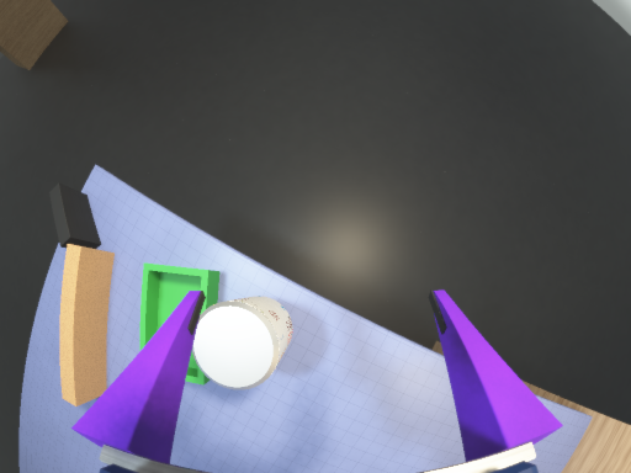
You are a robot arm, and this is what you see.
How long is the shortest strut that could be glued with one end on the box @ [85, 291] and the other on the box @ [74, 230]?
Roughly 0.7 cm
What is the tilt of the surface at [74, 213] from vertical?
Roughly 0°
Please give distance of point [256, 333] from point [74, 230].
Roughly 28.7 cm
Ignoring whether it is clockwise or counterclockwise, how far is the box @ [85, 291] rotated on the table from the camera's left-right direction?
Roughly 83°
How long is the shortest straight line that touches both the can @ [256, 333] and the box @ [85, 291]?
Roughly 18.3 cm
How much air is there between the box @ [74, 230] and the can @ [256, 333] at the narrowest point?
Roughly 22.0 cm
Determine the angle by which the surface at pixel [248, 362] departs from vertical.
Roughly 90°
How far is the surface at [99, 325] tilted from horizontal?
Roughly 90°
